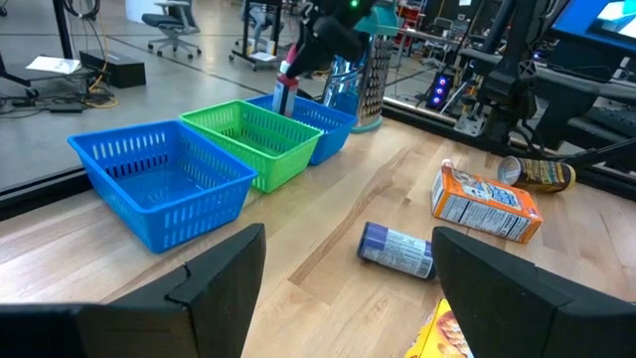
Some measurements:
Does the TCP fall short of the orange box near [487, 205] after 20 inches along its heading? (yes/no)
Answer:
No.
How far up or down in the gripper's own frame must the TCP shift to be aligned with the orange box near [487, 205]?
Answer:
Down: 4.8 inches.
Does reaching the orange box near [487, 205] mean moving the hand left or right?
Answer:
right
